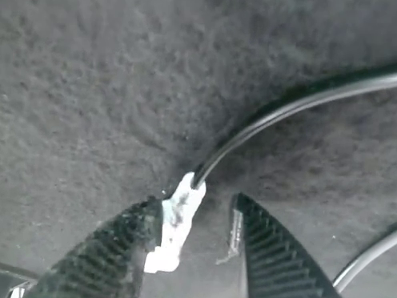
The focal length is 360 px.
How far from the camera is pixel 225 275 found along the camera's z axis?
185 mm

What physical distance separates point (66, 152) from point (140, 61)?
0.047 m

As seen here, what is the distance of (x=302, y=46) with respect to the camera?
0.249ft

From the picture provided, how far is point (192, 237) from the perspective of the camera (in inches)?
6.04

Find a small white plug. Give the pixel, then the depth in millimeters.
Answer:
(174, 222), 124 millimeters

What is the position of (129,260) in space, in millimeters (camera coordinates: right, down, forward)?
(-19, 30, 97)

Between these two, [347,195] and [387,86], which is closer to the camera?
[387,86]

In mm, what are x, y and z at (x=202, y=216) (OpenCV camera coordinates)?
(2, 26, 137)

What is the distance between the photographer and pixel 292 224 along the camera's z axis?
0.137 meters

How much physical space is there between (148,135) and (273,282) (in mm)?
51

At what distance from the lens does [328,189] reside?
4.57 inches

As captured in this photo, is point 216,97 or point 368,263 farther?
point 368,263

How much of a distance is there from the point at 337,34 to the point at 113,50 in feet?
0.153

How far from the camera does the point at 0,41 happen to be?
8.2cm

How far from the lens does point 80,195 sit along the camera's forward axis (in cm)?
13.6

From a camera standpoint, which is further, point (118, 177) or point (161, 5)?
point (118, 177)

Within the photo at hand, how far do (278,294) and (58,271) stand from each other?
0.178 ft

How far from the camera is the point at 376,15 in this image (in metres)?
0.069
